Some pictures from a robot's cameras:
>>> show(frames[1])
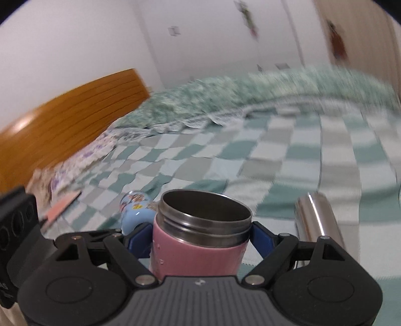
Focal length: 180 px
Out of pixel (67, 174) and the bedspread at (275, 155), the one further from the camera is pixel (67, 174).
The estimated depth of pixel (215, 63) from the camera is 1760 mm.
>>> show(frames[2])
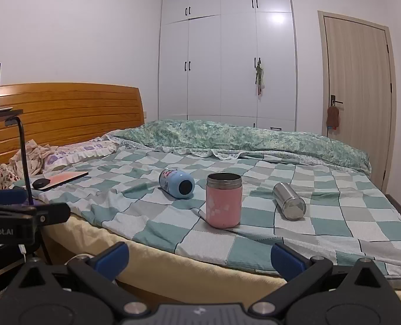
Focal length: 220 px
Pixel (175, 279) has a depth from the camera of 346 mm.
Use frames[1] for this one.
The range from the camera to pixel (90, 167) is 958 mm.
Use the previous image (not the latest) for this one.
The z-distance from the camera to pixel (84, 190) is 708 mm.
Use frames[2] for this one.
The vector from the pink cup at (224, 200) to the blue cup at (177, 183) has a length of 216 mm.
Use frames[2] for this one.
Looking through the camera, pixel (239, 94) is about 2382 mm away.
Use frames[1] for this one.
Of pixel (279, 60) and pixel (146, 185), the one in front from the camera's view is pixel (146, 185).
